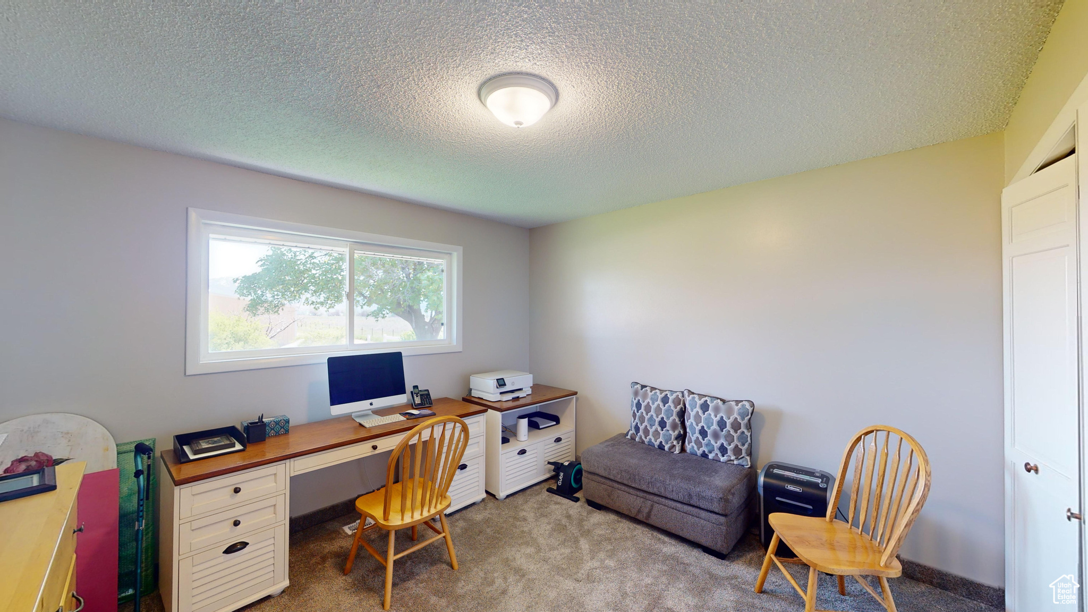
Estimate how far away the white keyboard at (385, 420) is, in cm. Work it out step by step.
Opposite edges: (361, 424), (403, 416)
Actual size: about 29.9 cm
Apparent size = sqrt((403 - 361)^2 + (424 - 416)^2) = 43 px
Focal length: about 400 px
Depth = focal length * actual size / apparent size = 400 * 29.9 / 43 = 278.1 cm
